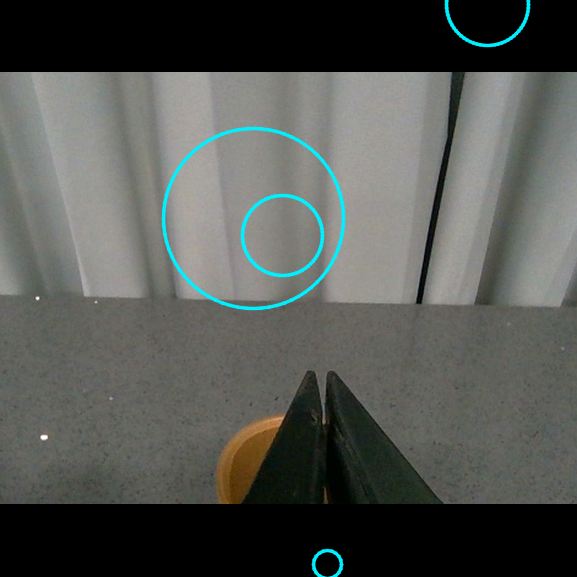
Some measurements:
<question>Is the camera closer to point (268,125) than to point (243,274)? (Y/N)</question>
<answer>Y</answer>
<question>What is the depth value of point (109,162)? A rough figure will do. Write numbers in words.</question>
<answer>fifty-four centimetres</answer>
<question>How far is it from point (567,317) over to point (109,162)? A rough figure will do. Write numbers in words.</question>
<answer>fifty-eight centimetres</answer>
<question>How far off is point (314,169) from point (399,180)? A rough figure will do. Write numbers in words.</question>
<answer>ten centimetres</answer>
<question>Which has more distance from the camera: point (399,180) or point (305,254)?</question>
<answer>point (305,254)</answer>
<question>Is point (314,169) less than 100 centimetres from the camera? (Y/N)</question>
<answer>Y</answer>
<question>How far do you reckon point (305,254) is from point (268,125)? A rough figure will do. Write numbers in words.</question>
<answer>eighteen centimetres</answer>
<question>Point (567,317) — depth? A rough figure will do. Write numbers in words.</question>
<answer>sixty-two centimetres</answer>
